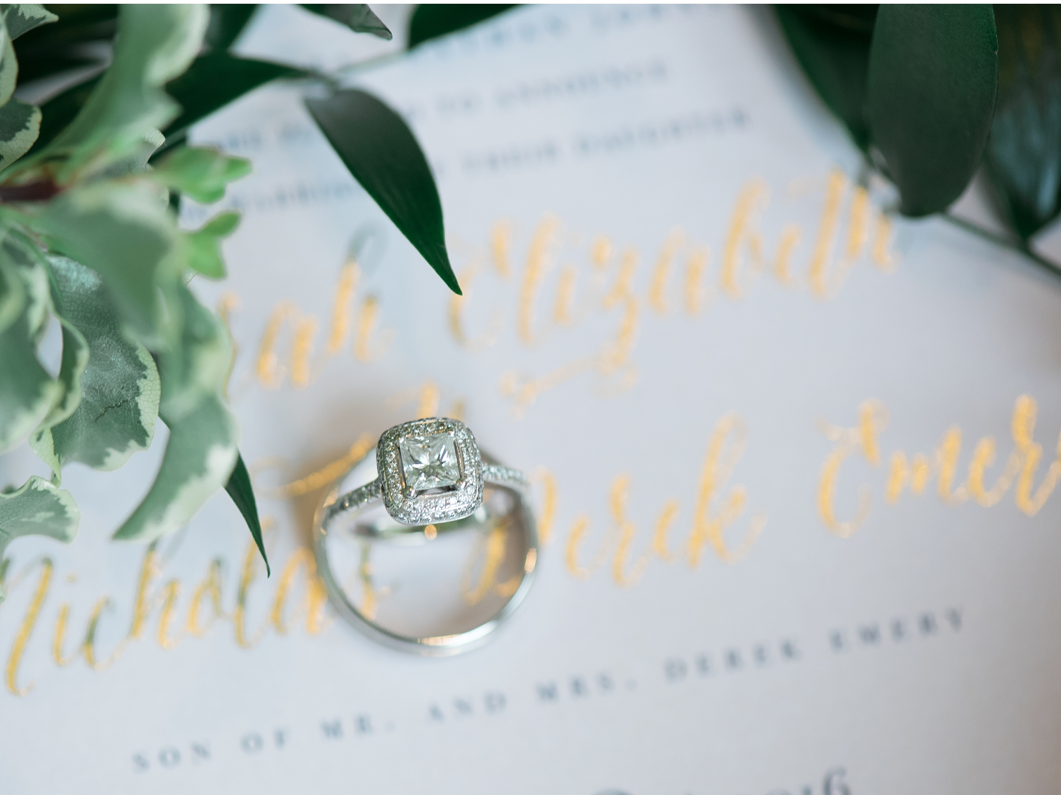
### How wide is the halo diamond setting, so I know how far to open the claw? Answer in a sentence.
The breadth of the halo diamond setting is about 1 centimeter.

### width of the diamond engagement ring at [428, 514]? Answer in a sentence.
To grasp the diamond engagement ring at [428, 514], the gripper must open about 2 centimeters.

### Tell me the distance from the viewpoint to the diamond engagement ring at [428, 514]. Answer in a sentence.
Relative to the camera, the diamond engagement ring at [428, 514] sits at a depth of 12 centimeters.

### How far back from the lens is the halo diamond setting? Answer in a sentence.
The scene depth at the halo diamond setting is 12 centimeters.

